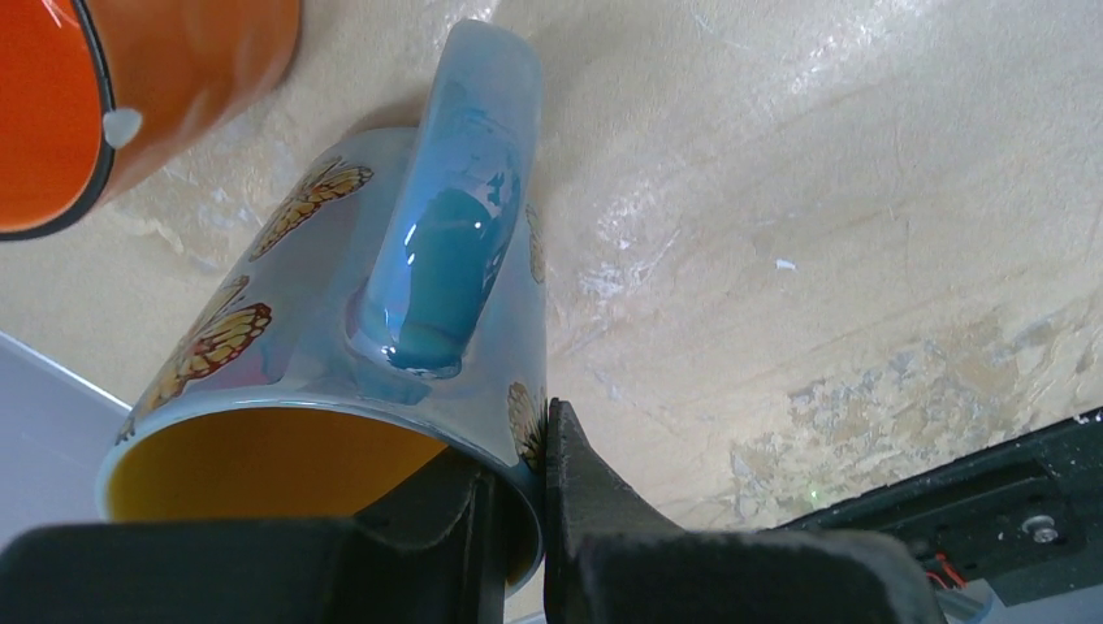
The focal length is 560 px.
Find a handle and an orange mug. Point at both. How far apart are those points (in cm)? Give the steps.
Handle: pixel (461, 195), depth ≈ 8.4 cm
Orange mug: pixel (128, 74), depth ≈ 9.8 cm
Gap across the image ≈ 6.7 cm
Depth gap = 9.8 - 8.4 = 1.4 cm
Distance = sqrt(gap across the image^2 + depth gap^2) = sqrt(6.7^2 + 1.4^2) = 6.8 cm
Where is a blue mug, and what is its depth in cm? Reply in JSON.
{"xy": [358, 356], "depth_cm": 9.1}
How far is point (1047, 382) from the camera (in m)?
0.23
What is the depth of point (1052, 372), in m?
0.22
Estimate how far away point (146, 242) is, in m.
0.22
